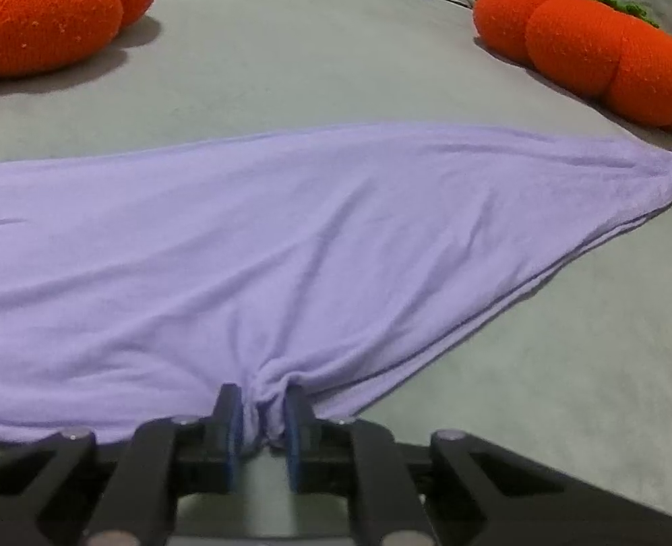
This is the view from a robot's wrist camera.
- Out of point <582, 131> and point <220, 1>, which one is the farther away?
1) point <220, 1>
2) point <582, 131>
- 1
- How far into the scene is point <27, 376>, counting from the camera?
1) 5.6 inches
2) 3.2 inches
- 1
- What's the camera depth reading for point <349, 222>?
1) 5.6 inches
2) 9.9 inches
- 2
